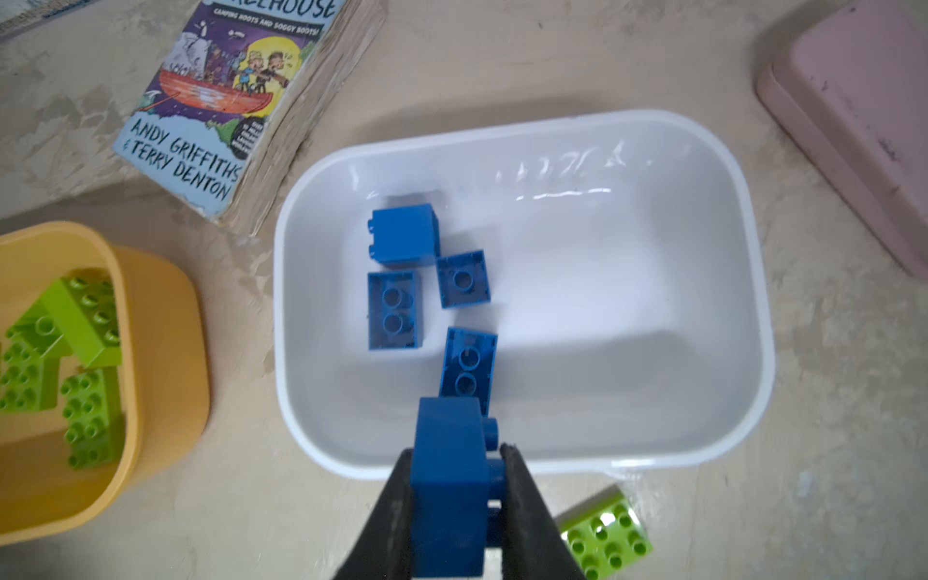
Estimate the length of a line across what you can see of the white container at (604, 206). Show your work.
Actual size ≈ 24.4 cm
Edges: (274, 309), (764, 282)
Size in pixels = sqrt((764 - 274)^2 + (309 - 282)^2) = 491 px
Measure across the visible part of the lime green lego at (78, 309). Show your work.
Actual size ≈ 6.7 cm
Edges: (74, 273), (86, 367)
Size in pixels = sqrt((86 - 74)^2 + (367 - 273)^2) = 95 px
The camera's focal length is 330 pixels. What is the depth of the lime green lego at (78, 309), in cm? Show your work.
Depth = focal length * actual size / size in pixels = 330 * 6.7 / 95 = 23.3 cm
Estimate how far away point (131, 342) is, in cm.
18.6
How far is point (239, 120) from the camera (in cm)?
23.1
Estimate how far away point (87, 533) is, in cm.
24.7
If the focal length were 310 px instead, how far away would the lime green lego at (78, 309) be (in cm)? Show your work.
Depth = focal length * actual size / size in pixels = 310 * 6.7 / 95 = 21.9 cm
